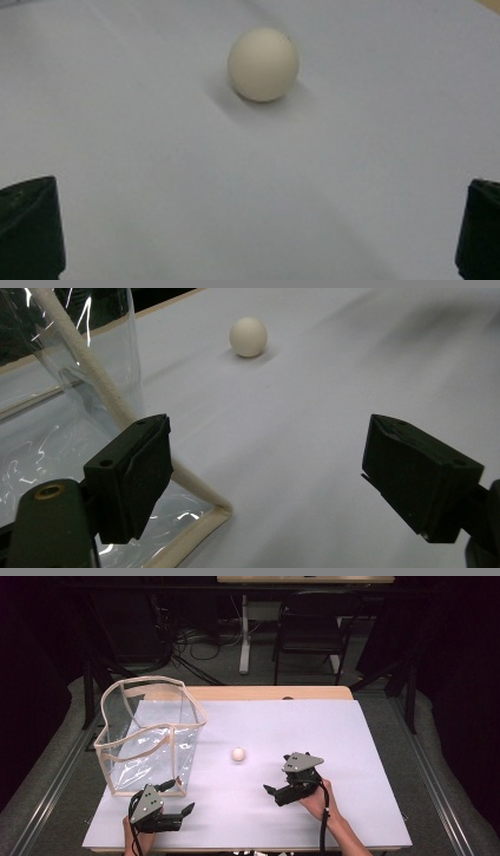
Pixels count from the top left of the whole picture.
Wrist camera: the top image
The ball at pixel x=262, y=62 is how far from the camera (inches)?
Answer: 8.4 inches
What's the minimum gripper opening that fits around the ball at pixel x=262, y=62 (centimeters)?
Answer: 3.8 centimeters
